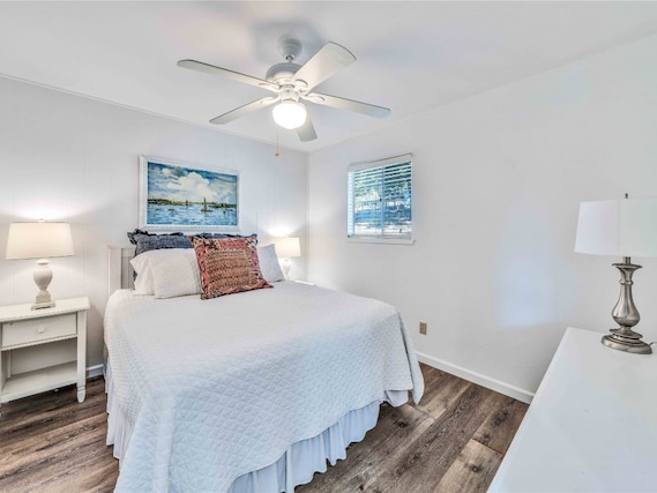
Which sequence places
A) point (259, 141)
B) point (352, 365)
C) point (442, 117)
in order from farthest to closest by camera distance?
point (259, 141) → point (442, 117) → point (352, 365)

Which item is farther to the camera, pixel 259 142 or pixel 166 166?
pixel 259 142

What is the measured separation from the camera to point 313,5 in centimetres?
147

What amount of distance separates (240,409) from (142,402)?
0.35 meters

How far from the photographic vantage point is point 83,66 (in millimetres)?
2036

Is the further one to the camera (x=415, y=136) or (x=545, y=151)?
(x=415, y=136)

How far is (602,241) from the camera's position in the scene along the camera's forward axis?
51.5 inches

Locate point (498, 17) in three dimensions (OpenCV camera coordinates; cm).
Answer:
(89, -120, 155)

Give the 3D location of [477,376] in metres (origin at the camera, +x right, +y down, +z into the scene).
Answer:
(1.23, 1.08, 2.45)

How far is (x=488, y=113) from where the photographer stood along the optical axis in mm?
2336

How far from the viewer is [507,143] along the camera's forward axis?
7.38 ft

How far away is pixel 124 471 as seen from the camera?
0.98 metres

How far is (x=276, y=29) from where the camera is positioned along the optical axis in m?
1.64

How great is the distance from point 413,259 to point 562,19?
1923 mm

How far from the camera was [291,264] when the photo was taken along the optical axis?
3930mm

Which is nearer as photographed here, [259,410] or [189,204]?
[259,410]

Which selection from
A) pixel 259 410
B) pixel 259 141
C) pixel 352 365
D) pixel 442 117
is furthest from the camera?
pixel 259 141

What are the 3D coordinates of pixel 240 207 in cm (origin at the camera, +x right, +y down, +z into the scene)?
(-102, -46, 343)

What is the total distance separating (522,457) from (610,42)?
234 cm

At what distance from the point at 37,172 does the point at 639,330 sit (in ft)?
13.9

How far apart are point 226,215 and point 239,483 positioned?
2577 mm

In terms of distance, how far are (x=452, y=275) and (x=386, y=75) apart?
5.57 feet

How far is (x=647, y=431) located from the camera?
31.0 inches
